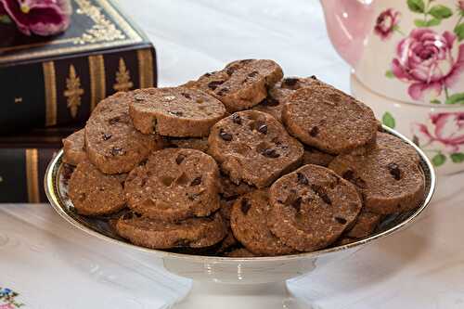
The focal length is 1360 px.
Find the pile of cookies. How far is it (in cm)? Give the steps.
Pixel: (241, 165)
Endpoints: (63, 160), (419, 168)
Span in pixels = √((419 - 63)² + (168 - 160)²) = 356 px
True span ≈ 20.6 cm
Distance = focal length × true span / span in pixels = 1360 × 20.6 / 356 = 78.7 cm
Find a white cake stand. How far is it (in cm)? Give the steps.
Pixel: (234, 270)
Endpoints: (53, 206), (406, 225)
Span in pixels = √((406 - 53)² + (225 - 206)²) = 354 px
True span ≈ 20.6 cm
Distance = focal length × true span / span in pixels = 1360 × 20.6 / 354 = 79.1 cm
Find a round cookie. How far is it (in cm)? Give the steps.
Pixel: (171, 231)
Endpoints: (116, 230), (225, 232)
Span in pixels = √((225 - 116)² + (232 - 230)²) = 109 px
True span ≈ 6.1 cm
Distance = focal length × true span / span in pixels = 1360 × 6.1 / 109 = 76.1 cm
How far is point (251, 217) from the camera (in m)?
0.760
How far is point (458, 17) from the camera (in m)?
0.964
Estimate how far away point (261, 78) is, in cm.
82.0
